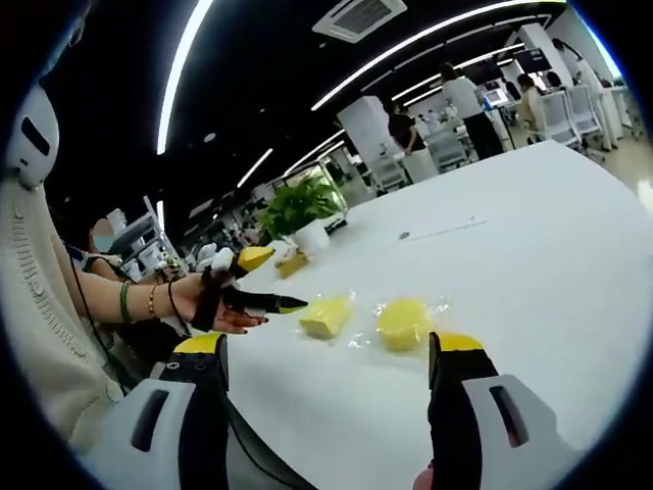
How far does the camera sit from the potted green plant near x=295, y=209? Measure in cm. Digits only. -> 84.0
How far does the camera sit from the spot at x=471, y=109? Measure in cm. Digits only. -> 170.9
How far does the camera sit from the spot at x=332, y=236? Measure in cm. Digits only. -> 105.4
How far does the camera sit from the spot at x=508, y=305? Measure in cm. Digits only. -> 20.9
